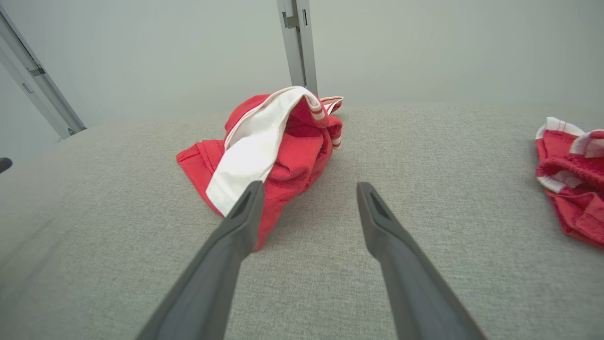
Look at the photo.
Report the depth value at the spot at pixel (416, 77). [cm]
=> 61.2
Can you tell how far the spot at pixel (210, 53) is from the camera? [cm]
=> 68.4
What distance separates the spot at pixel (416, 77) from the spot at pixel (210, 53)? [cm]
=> 58.5
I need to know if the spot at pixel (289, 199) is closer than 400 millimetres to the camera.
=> Yes
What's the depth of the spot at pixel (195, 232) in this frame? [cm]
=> 21.4
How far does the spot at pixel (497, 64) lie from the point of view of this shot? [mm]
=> 557
